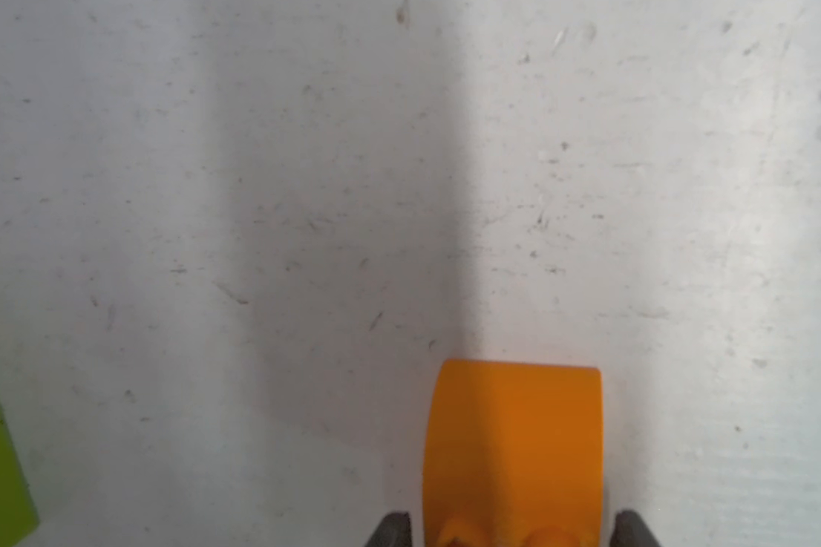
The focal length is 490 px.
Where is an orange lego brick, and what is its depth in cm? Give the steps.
Location: (513, 456)
Endpoints: (422, 506), (602, 506)
Size in pixels = 602 - 422 = 180 px
Real size: about 2.9 cm
Distance from the camera = focal length * real size / size in pixels = 490 * 2.9 / 180 = 7.9 cm
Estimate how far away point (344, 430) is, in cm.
10.7
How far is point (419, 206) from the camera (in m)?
0.092
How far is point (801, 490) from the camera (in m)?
0.097
